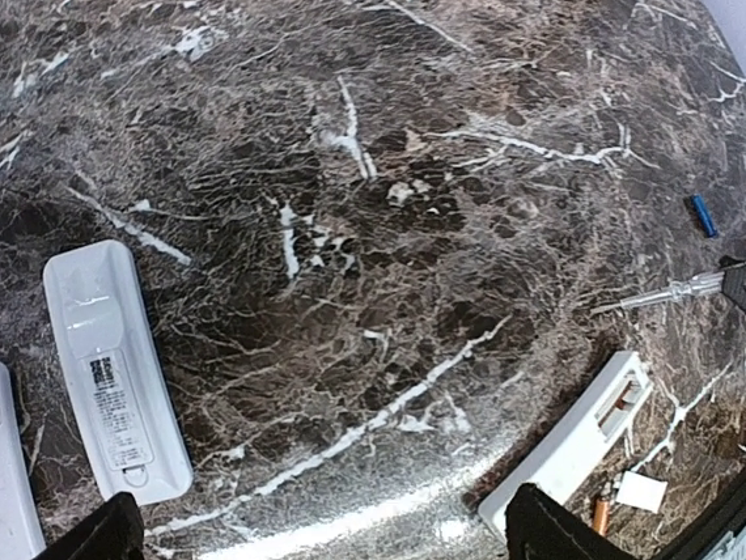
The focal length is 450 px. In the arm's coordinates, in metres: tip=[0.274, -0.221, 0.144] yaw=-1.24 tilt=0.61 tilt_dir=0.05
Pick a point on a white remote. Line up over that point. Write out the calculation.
White remote: pixel (134, 442)
Going straight down, the gripper lands at: (275, 430)
Gap right in the image ≈ -0.069 m
Gap up in the image ≈ -0.003 m
Image right, in the arm's axes = (cos(yaw), sin(yaw)) = (cos(-1.24), sin(-1.24)) = (0.325, -0.946)
Image up, in the arm's axes = (-sin(yaw), cos(yaw)) = (0.946, 0.325)
Move = gap right · image right + gap up · image up = -0.069 · (0.325, -0.946) + (-0.003) · (0.946, 0.325) = (-0.025, 0.064) m
New position = tip + move = (0.274, -0.221) + (-0.025, 0.064) = (0.249, -0.157) m
Length of the move = √((-0.025)² + 0.064²) = 0.069 m
Lined up to begin with (within 0.02 m)? 0.069 ≥ 0.02, so no
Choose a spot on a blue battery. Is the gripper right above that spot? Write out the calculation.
Blue battery: pixel (703, 215)
Going straight down, the gripper lands at: (275, 430)
Gap right in the image ≈ 0.373 m
Gap up in the image ≈ 0.139 m
Image right, in the arm's axes = (cos(yaw), sin(yaw)) = (cos(-1.24), sin(-1.24)) = (0.325, -0.946)
Image up, in the arm's axes = (-sin(yaw), cos(yaw)) = (0.946, 0.325)
Move = gap right · image right + gap up · image up = 0.373 · (0.325, -0.946) + 0.139 · (0.946, 0.325) = (0.253, -0.308) m
New position = tip + move = (0.274, -0.221) + (0.253, -0.308) = (0.527, -0.529) m
Length of the move = √(0.253² + (-0.308)²) = 0.399 m
Lined up (within 0.02 m)? 0.399 ≥ 0.02, so no
